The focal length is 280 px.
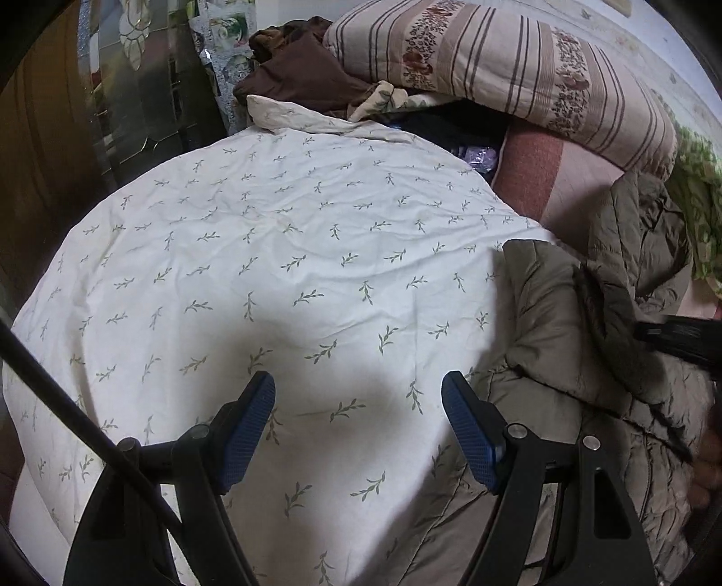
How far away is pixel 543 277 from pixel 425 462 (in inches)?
7.87

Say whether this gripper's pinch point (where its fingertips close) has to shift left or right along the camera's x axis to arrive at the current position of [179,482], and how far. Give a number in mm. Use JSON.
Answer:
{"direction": "left", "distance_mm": 45}

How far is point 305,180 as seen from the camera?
0.371 metres

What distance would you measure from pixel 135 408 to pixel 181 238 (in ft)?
0.653

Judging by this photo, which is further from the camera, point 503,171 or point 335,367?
point 503,171

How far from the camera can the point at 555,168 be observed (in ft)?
1.203

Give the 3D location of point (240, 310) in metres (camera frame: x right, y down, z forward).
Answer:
(-0.101, 0.009, 0.221)

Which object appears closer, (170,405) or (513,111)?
(170,405)

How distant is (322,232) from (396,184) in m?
0.153

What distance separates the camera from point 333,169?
392mm

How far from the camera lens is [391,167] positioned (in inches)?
15.82

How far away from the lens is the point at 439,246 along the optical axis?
0.311 metres

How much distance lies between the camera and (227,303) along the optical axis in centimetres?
22.4

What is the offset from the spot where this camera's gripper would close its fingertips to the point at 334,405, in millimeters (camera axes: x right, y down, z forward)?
(-17, 38, 53)

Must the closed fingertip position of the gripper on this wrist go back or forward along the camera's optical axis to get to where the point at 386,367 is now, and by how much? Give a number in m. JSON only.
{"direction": "forward", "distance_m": 0.077}

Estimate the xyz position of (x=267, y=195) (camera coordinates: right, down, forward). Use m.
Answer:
(-0.124, -0.142, 0.340)

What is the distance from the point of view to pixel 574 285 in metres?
0.216

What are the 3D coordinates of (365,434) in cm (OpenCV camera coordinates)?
(0.4, 9.1, 17.3)

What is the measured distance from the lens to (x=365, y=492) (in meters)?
0.147

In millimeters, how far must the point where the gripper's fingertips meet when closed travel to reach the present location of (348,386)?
69

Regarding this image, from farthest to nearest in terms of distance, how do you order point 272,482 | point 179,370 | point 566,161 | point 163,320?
point 566,161, point 163,320, point 179,370, point 272,482

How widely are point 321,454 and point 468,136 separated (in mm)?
591

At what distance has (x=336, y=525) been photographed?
0.425ft

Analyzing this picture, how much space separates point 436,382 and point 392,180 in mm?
299

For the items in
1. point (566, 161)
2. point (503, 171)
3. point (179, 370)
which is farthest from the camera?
point (503, 171)

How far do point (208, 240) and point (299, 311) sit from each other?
147 millimetres

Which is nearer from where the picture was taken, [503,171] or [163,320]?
[163,320]
